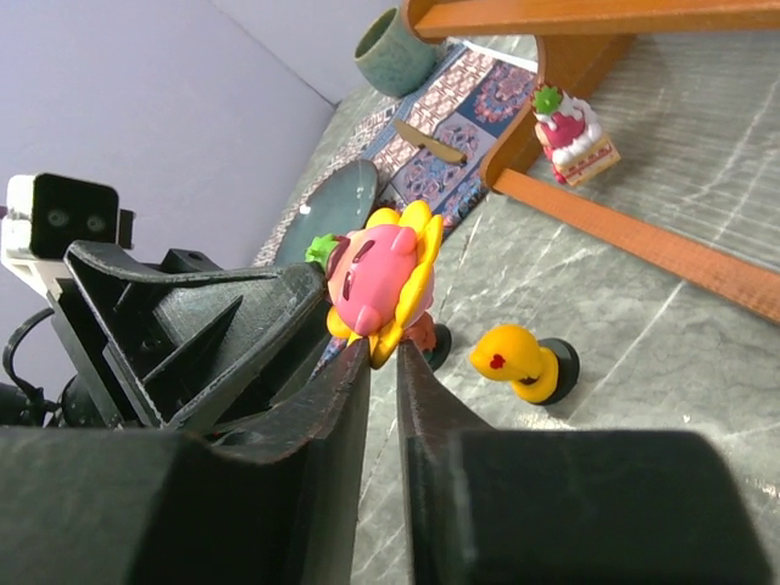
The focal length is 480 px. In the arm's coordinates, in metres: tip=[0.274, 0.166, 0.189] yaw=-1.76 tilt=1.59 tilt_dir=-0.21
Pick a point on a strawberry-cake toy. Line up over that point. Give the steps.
Strawberry-cake toy: at (378, 267)
Where the gripper would land: (382, 349)
Gap right in the image ≈ 0.016 m
Gap up in the image ≈ 0.013 m
Image right, in the arm's axes = (cos(yaw), sin(yaw)) = (cos(-1.76), sin(-1.76)) = (-0.188, -0.982)
Image up, in the arm's axes = (-sin(yaw), cos(yaw)) = (0.982, -0.188)
Move = gap right × image right + gap up × image up = 0.016 × (-0.188, -0.982) + 0.013 × (0.982, -0.188) = (0.010, -0.018) m
Target = tip + move = (0.274, 0.166) + (0.010, -0.018) = (0.284, 0.148) m
Distance to move = √(0.010² + (-0.018)²) = 0.021 m
Lined up before moving (within 0.02 m)? 0.021 ≥ 0.02, so no
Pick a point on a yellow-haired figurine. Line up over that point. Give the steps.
Yellow-haired figurine: at (540, 368)
Where the gripper would land: (382, 349)
Gap right in the image ≈ -0.023 m (measured in the arm's xy plane; from this camera angle, the point appears right of the landing spot)
Gap up in the image ≈ 0.070 m (measured in the arm's xy plane; from this camera angle, the point appears below the landing spot)
Image right, in the arm's axes = (cos(yaw), sin(yaw)) = (cos(-1.76), sin(-1.76)) = (-0.188, -0.982)
Image up, in the arm's axes = (-sin(yaw), cos(yaw)) = (0.982, -0.188)
Move = gap right × image right + gap up × image up = -0.023 × (-0.188, -0.982) + 0.070 × (0.982, -0.188) = (0.073, 0.009) m
Target = tip + move = (0.274, 0.166) + (0.073, 0.009) = (0.347, 0.175) m
Distance to move = √(0.073² + 0.009²) = 0.074 m
Lined up before moving (within 0.02 m)? 0.074 ≥ 0.02, so no
